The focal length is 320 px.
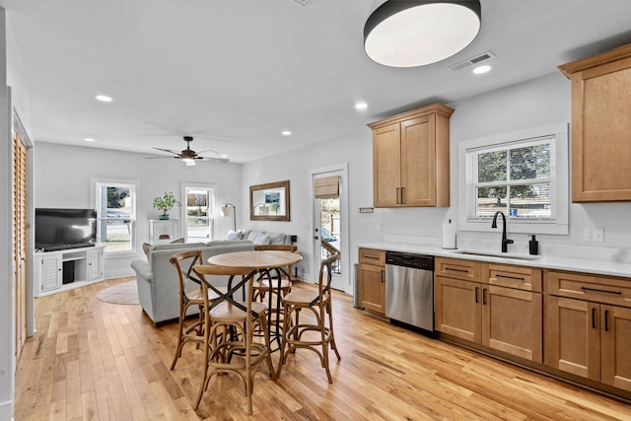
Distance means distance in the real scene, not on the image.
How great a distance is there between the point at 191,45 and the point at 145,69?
2.30 feet

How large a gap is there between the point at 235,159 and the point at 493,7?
6371mm

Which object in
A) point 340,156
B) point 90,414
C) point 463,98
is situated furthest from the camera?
point 340,156

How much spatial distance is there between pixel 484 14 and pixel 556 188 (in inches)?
72.3

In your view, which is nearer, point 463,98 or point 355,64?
point 355,64

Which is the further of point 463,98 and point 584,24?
point 463,98

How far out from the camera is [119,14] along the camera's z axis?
2.04 meters

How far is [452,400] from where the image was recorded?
227 cm

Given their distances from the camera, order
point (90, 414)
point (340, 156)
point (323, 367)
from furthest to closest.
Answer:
point (340, 156) > point (323, 367) > point (90, 414)

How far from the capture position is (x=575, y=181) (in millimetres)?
2633

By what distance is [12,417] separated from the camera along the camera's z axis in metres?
2.02

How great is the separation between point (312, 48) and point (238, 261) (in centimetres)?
181

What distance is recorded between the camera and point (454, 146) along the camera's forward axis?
3.72 meters

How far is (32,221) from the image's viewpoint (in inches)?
138

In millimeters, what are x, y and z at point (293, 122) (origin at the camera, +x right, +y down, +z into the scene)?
(-321, -1269, 4574)

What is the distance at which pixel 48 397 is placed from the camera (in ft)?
7.59

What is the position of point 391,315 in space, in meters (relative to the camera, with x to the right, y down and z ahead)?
(0.89, 1.23, 3.70)

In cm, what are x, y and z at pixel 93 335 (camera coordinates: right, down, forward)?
(-243, 137, 345)

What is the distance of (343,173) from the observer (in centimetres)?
527

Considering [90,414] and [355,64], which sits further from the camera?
[355,64]

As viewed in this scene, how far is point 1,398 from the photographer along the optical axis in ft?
6.47

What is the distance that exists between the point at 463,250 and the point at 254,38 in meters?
2.99

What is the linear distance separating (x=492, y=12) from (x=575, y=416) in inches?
106
